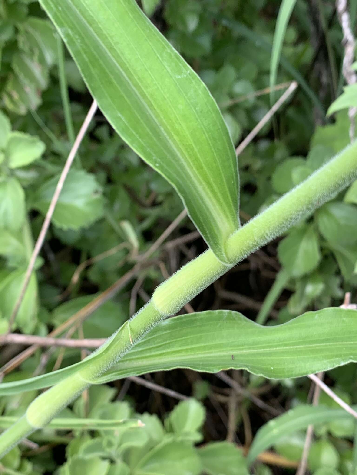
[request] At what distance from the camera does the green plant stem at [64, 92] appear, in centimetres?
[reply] about 26.8 centimetres
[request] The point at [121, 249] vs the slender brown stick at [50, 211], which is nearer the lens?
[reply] the slender brown stick at [50, 211]
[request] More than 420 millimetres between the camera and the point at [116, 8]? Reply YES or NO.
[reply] NO
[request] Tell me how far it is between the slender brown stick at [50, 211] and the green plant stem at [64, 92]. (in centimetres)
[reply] about 6.9 centimetres
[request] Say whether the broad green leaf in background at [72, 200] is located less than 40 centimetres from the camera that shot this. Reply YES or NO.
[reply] YES
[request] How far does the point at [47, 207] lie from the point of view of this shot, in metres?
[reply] about 0.303 metres
